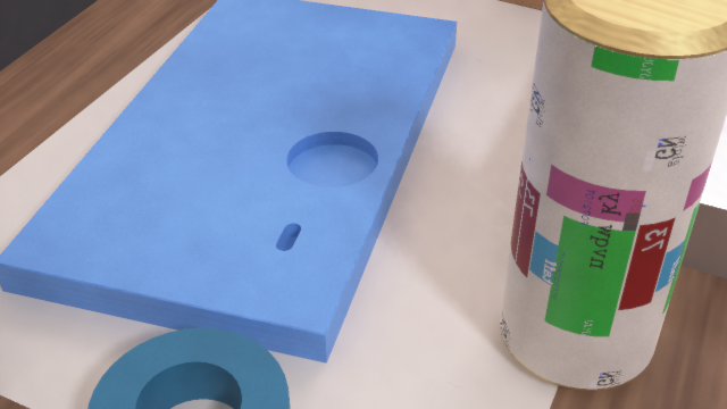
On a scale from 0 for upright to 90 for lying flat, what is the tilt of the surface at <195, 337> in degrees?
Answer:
around 90 degrees
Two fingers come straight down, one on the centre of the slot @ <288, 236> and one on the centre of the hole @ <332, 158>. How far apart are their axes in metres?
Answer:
around 0.050 m
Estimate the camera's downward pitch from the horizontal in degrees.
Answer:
around 40 degrees
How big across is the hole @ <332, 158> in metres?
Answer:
around 0.038 m
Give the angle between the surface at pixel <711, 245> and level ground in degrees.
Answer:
around 90 degrees
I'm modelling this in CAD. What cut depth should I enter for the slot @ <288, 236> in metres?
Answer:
around 0.007 m
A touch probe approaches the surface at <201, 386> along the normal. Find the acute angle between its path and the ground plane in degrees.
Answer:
around 0 degrees
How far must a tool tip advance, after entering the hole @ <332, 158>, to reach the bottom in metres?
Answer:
around 0.007 m
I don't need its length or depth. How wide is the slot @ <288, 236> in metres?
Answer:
around 0.006 m
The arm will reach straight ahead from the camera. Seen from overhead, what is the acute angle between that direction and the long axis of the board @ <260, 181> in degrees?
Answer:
around 16 degrees
